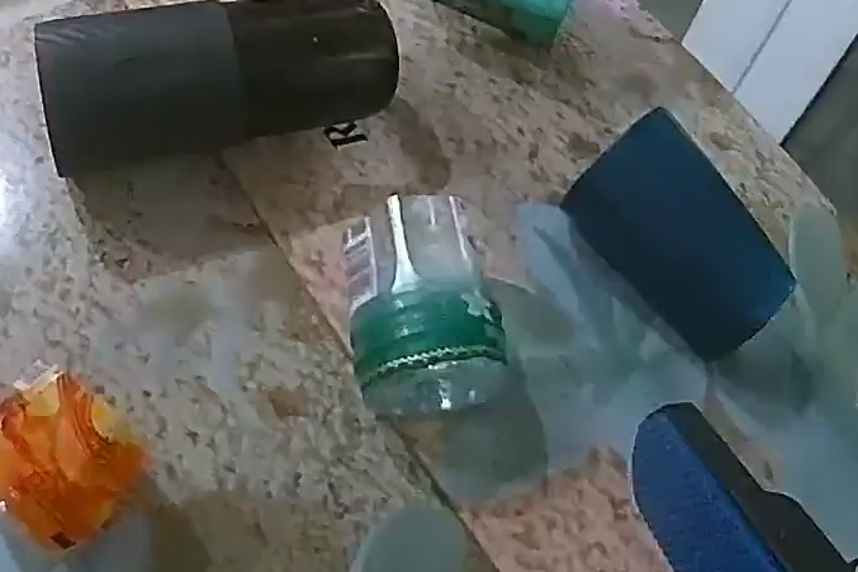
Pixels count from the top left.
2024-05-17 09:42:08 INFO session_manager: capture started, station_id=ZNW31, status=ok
- How broad is the long black flask @ column 218, row 79? Measure in centimeters. Round it.
- 7 cm.
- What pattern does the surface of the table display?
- Mottled, speckled pattern
- The dark blue cup @ column 677, row 235 is how far from the long black flask @ column 218, row 79? Measure in centimeters. Round it.
- 23 cm.
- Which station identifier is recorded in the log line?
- ZNW31
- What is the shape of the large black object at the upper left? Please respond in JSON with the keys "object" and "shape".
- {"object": "large black object", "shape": "cylinder"}
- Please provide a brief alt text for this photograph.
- Assorted containers on a stone-look tabletop
- Roughly how long would you say the long black flask @ column 218, row 79 is? Measure in centimeters. Round it.
- 17 cm.
